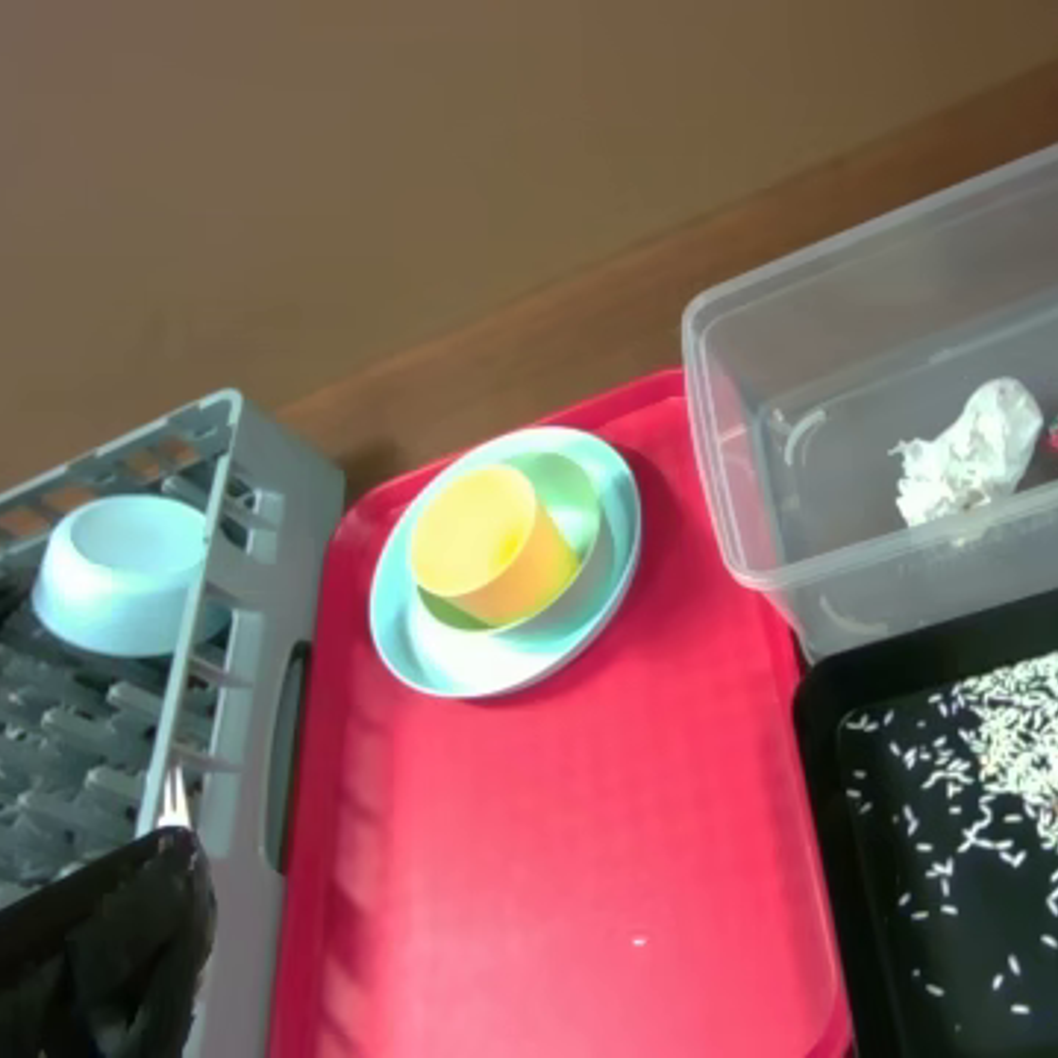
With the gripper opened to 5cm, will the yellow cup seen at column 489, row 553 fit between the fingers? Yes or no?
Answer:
No
